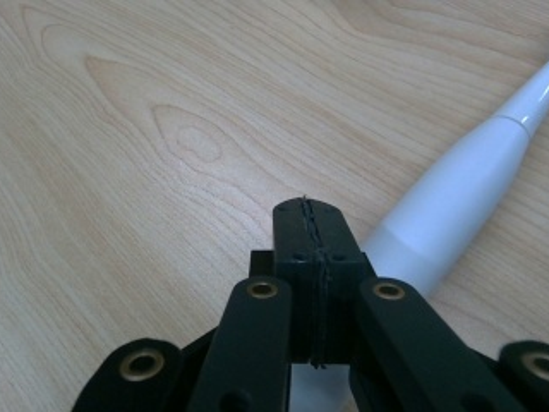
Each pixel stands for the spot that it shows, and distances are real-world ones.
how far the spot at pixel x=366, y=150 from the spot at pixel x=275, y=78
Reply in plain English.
About 2.2 inches.
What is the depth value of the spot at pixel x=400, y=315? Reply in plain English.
About 2.5 inches from the camera.
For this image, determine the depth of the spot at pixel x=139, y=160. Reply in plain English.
Maybe 6.2 inches.
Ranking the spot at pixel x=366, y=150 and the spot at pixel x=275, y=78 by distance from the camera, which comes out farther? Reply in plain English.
That would be the spot at pixel x=275, y=78.
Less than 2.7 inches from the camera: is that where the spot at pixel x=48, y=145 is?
no
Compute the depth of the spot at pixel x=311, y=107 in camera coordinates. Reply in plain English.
Looks like 6.3 inches.
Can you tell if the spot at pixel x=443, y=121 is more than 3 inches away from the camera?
yes
